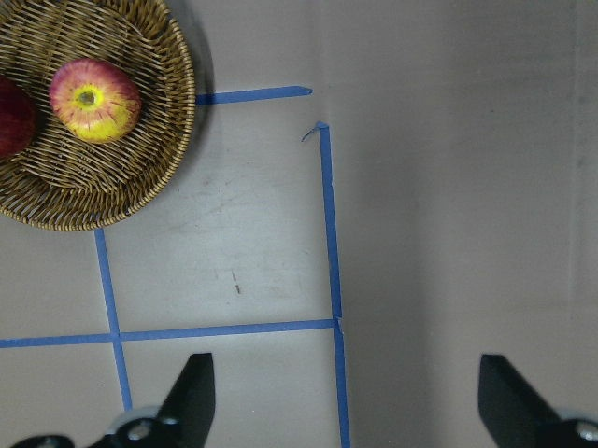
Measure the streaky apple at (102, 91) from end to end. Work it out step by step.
Actual size: about 6.4 cm
Opposite edges: (67, 127), (122, 72)
Size in pixels = sqrt((122 - 67)^2 + (127 - 72)^2) = 78 px
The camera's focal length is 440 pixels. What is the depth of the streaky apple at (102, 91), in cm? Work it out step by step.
Depth = focal length * actual size / size in pixels = 440 * 6.4 / 78 = 36.1 cm
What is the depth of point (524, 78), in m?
0.405
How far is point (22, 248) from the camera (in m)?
0.455
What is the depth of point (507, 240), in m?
0.437
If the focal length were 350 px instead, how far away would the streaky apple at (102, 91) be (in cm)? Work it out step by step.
Depth = focal length * actual size / size in pixels = 350 * 6.4 / 78 = 28.7 cm
